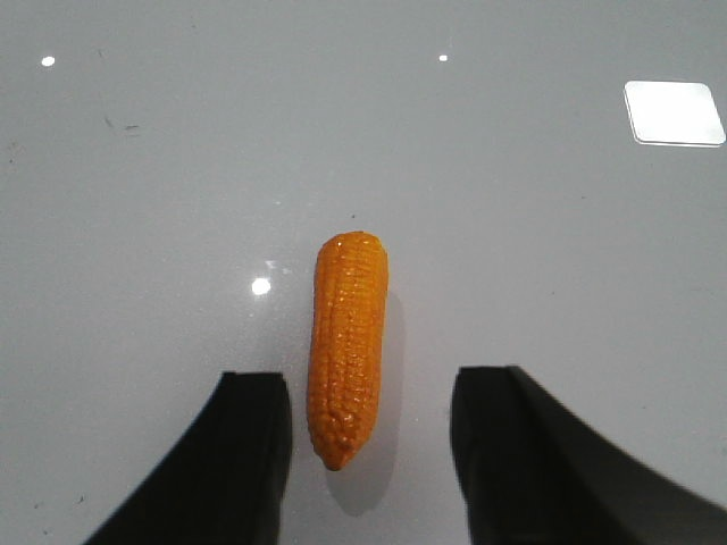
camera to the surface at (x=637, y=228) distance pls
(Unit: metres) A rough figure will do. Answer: About 0.38m.
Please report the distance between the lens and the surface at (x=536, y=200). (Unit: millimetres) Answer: About 397mm from the camera.
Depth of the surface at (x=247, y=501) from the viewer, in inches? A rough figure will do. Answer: Estimated at 3in.
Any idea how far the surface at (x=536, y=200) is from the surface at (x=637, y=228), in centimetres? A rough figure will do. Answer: That's roughly 7cm.
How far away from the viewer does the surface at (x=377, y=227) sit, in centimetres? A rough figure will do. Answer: Looks like 39cm.
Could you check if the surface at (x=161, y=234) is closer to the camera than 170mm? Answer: no
